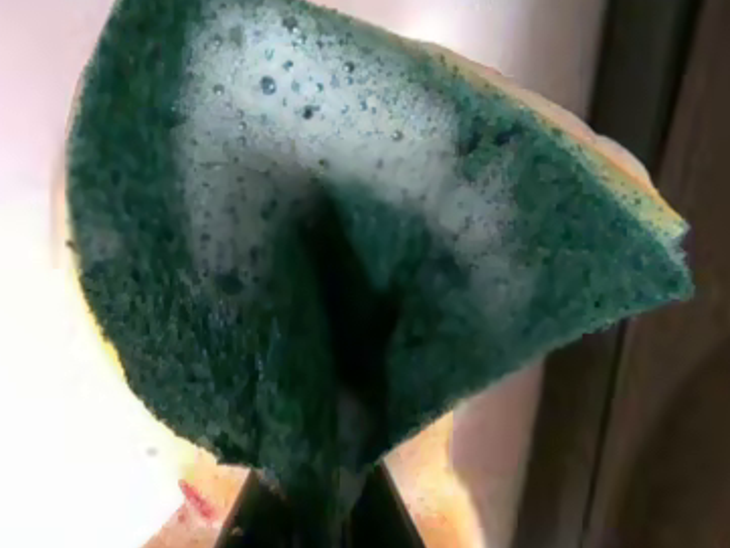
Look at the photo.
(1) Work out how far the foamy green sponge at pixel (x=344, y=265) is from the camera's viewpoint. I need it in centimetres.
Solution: about 8.5 cm
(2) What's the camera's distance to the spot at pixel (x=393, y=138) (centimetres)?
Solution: about 8.4 cm
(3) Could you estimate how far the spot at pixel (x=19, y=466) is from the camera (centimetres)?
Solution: about 15.7 cm
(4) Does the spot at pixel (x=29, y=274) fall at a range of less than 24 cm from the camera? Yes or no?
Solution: yes
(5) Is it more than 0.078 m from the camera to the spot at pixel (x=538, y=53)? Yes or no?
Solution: yes
